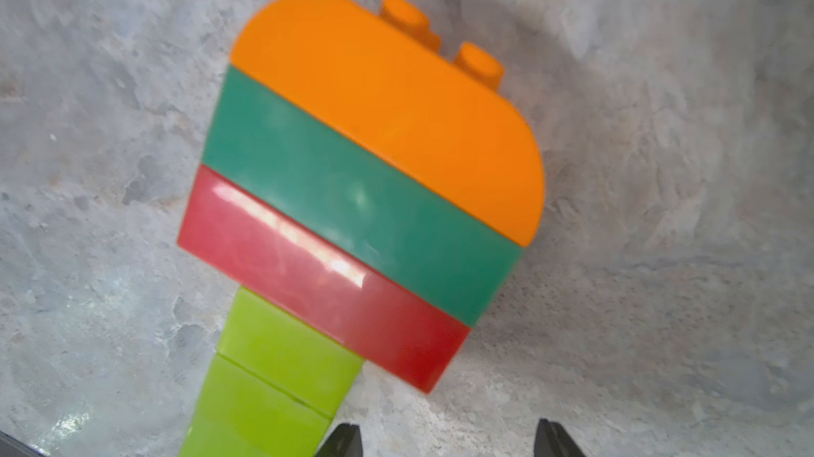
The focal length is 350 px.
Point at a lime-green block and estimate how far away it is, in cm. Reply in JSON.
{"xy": [268, 341], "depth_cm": 8.8}
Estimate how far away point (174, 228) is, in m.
0.113
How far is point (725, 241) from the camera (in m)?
0.094
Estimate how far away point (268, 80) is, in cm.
6.5
